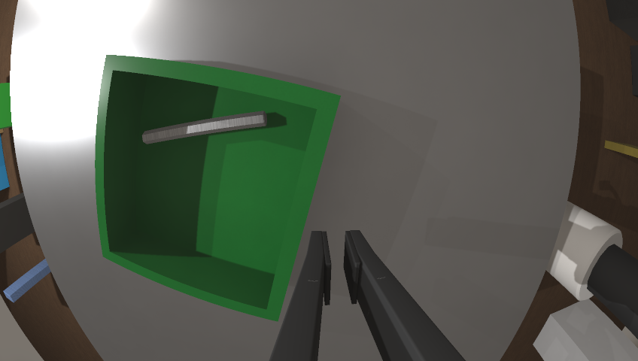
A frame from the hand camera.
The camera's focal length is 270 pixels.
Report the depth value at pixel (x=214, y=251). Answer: 16.4 cm
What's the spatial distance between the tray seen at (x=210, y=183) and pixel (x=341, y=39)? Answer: 11.2 cm
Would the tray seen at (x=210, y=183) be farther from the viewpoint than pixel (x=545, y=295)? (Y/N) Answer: N
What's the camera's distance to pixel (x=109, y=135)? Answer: 11.3 cm
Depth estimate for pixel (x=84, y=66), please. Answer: 13.0 cm
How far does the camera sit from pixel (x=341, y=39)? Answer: 13.0 cm
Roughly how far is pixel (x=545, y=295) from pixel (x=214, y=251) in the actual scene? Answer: 192.0 cm
